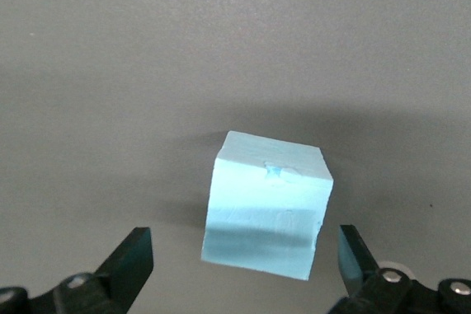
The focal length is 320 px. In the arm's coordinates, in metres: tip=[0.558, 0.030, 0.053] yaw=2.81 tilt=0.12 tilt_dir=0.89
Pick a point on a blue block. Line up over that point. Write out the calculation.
Blue block: pixel (272, 184)
Going straight down, the gripper lands at: (246, 247)
Error right in the image ≈ 0.014 m
Error up in the image ≈ 0.038 m
Image right, in the arm's axes = (cos(yaw), sin(yaw)) = (cos(2.81), sin(2.81)) = (-0.946, 0.326)
Image up, in the arm's axes = (-sin(yaw), cos(yaw)) = (-0.326, -0.946)
Move = error right * image right + error up * image up = 0.014 * (-0.946, 0.326) + 0.038 * (-0.326, -0.946) = (-0.026, -0.031) m
Target = tip + move = (0.558, 0.030) + (-0.026, -0.031) = (0.532, -0.001) m
Distance to move = sqrt((-0.026)^2 + (-0.031)^2) = 0.040 m
Lined up before moving (within 0.02 m)? 0.040 >= 0.02, so no
